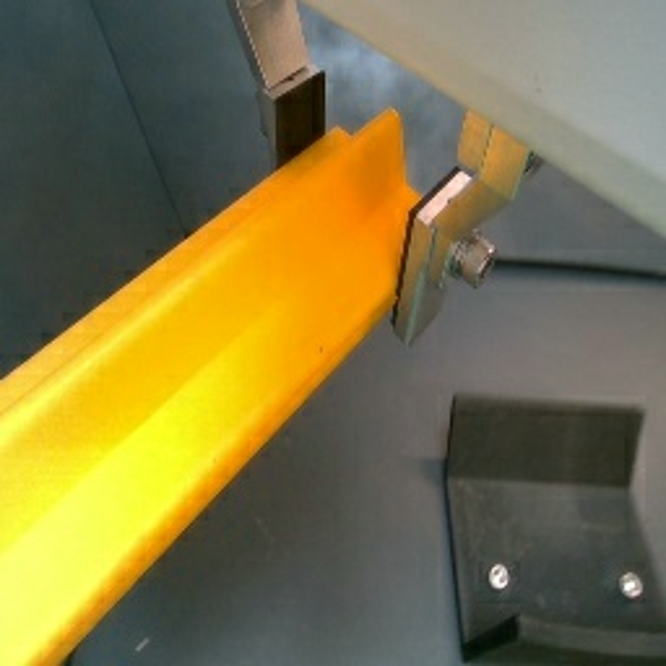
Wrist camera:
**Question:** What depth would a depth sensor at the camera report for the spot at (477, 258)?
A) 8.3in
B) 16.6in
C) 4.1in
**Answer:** C

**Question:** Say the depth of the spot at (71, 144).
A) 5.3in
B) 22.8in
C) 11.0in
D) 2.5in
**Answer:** C

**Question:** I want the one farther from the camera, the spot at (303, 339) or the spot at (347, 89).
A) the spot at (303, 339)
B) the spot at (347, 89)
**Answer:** B

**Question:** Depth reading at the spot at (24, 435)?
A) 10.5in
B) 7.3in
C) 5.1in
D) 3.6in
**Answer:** D

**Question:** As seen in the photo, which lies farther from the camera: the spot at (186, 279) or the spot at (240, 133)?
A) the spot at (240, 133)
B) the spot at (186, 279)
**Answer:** A

